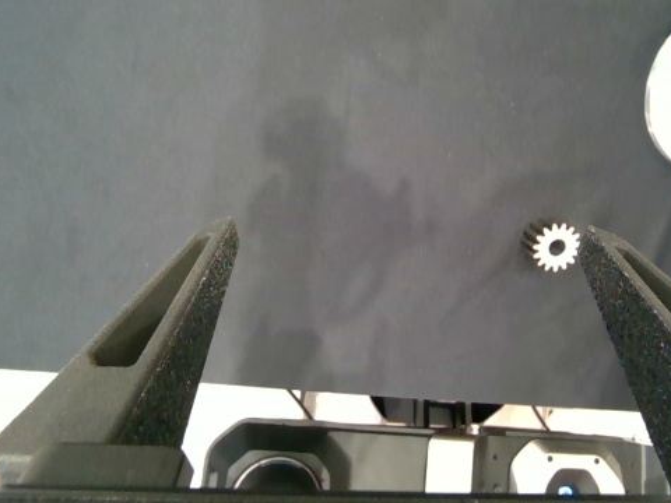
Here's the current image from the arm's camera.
**Question:** Say the depth of the smaller gear near (555, 248). Use millimeters. Answer in JSON.
**Answer:** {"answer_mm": 371}

**Question:** Which sits closer to the camera, pixel (621, 317) or pixel (642, 241), in this frame? Answer in JSON.
**Answer:** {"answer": "pixel (621, 317)"}

**Question:** How far apart are pixel (593, 52) and the smaller gear near (555, 248) in real space, point to point? Use millimeters. Answer in JSON.
**Answer:** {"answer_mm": 159}

**Question:** Which is at a greater distance from the camera, pixel (477, 383) or pixel (122, 315)? Answer in JSON.
**Answer:** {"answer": "pixel (477, 383)"}

**Question:** Distance, pixel (642, 241) to pixel (160, 421)? Use millimeters. Answer in JSON.
**Answer:** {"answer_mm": 436}

**Question:** How far does pixel (160, 421) lie from the point of view of this shot? Use millimeters. Answer in JSON.
**Answer:** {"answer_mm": 82}

